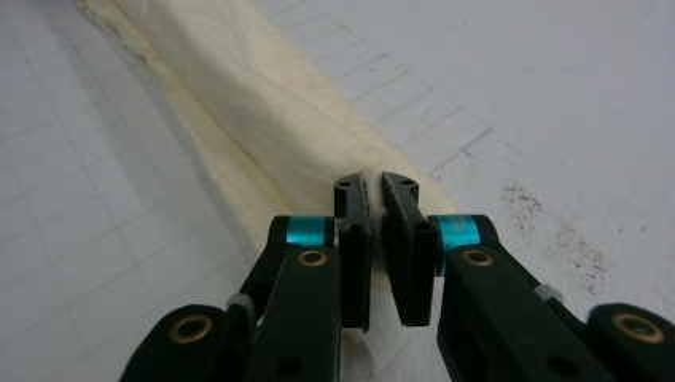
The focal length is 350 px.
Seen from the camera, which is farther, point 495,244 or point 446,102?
point 446,102

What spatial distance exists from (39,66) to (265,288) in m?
0.211

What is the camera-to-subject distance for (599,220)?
147mm

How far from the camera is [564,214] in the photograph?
0.148 meters

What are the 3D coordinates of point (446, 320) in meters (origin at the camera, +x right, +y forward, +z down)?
(0.023, 0.071, 0.027)

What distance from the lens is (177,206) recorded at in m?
0.142

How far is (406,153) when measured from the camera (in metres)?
0.164

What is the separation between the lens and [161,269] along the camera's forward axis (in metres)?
0.126

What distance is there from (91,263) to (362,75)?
0.512 feet

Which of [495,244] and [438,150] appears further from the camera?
[438,150]

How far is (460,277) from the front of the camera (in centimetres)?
6.4

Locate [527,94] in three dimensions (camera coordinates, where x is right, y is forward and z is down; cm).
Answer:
(10.7, 19.4, -5.4)

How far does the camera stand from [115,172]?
150mm

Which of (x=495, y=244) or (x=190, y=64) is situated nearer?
(x=495, y=244)

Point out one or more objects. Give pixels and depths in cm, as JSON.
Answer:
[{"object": "cloth", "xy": [263, 88], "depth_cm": 12.7}]

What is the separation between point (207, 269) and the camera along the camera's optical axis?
0.127m

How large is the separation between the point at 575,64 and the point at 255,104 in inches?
8.02

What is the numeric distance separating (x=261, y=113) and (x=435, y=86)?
0.371 ft
